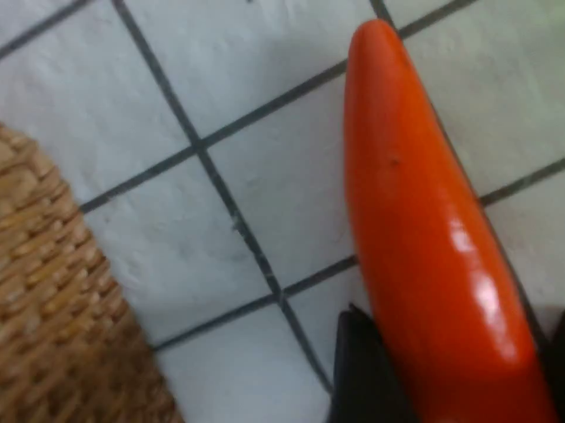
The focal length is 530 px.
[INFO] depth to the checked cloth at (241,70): 12 cm
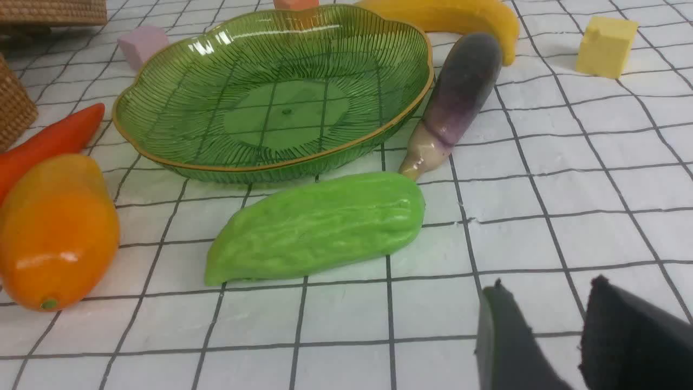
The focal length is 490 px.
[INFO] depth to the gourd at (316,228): 26 cm
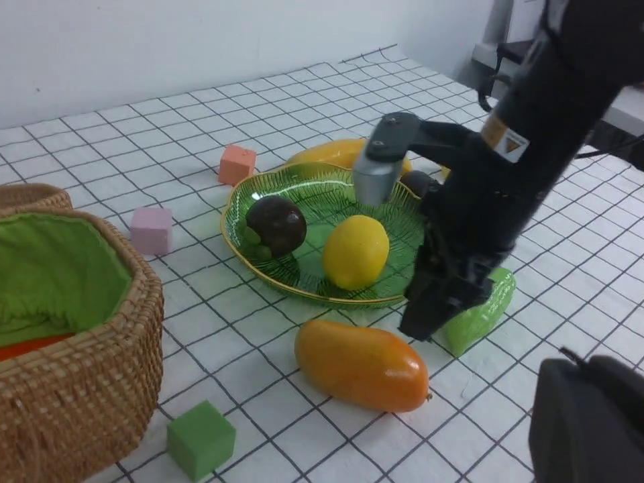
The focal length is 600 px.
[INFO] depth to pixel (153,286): 43 cm
